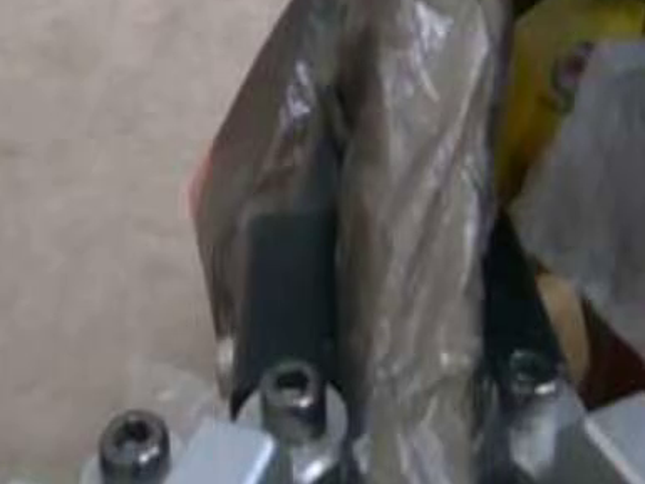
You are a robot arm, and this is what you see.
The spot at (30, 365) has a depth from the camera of three hundred ninety-three millimetres.
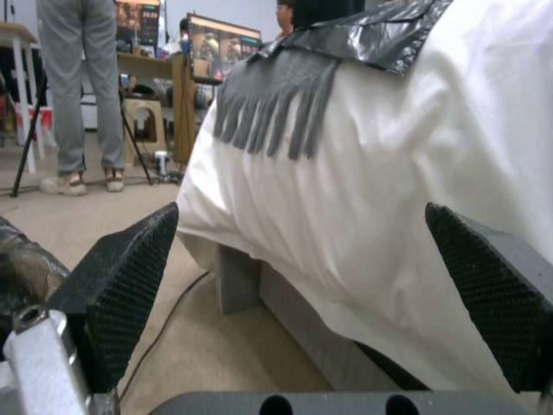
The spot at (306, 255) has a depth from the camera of four hundred fifteen millimetres.
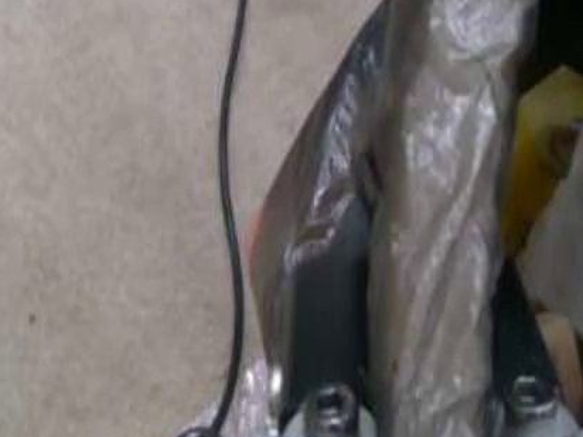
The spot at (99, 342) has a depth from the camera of four hundred forty-two millimetres.
